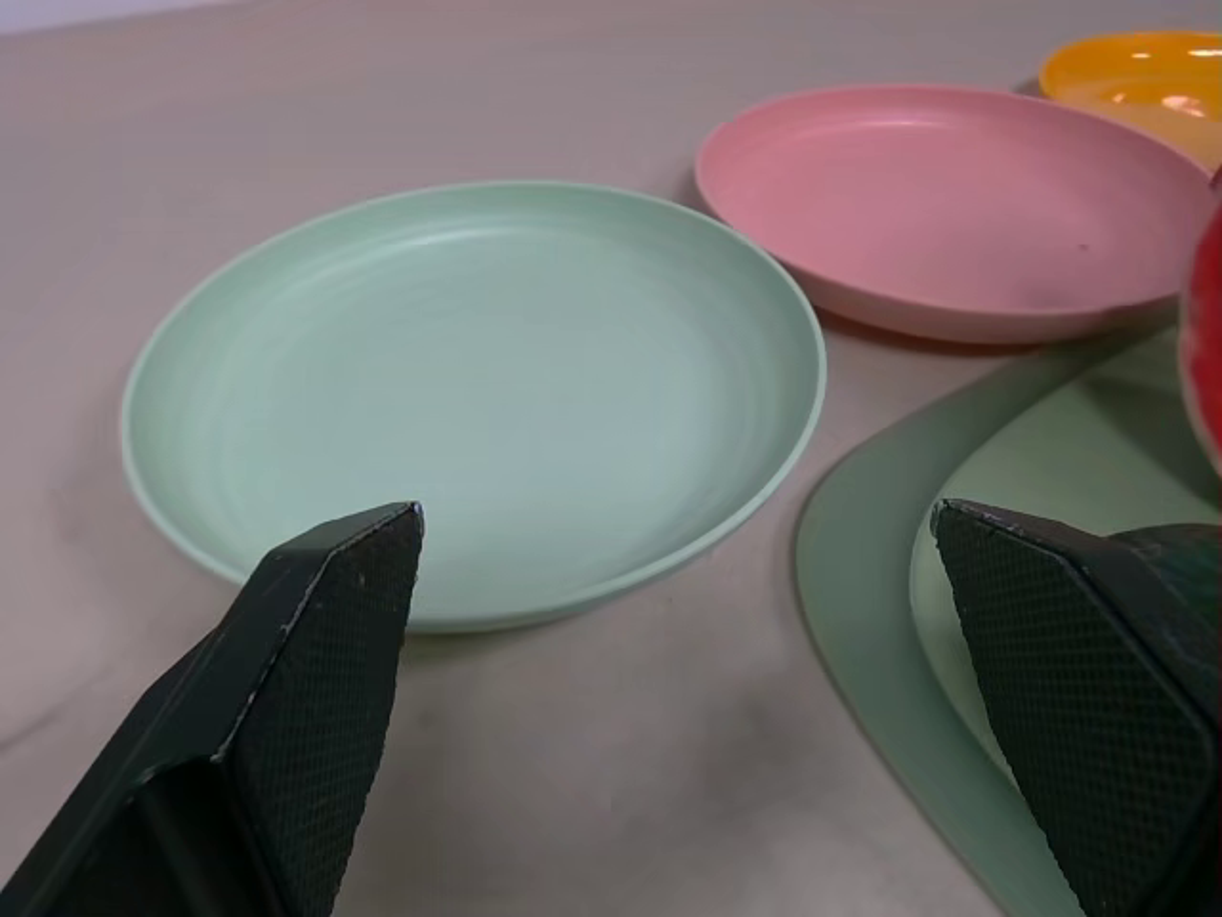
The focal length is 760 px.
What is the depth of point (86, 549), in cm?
19.2
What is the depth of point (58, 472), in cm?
21.2
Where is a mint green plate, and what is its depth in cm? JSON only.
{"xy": [478, 384], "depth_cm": 23.6}
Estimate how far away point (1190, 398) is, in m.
0.19
